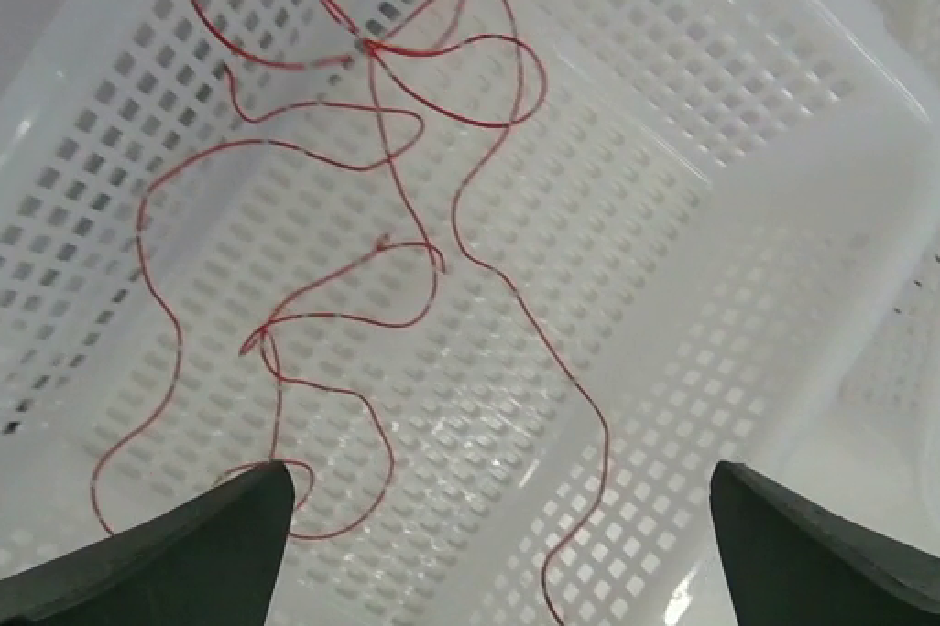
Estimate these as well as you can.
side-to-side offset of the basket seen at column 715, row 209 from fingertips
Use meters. Roughly 0.101m right.
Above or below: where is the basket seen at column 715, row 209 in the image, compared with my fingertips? The basket seen at column 715, row 209 appears above the fingertips in the image.
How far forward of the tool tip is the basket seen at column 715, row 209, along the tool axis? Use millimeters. Close to 203mm.
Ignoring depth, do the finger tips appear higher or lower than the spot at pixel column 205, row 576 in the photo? In the photo, the finger tips appear higher than the spot at pixel column 205, row 576.
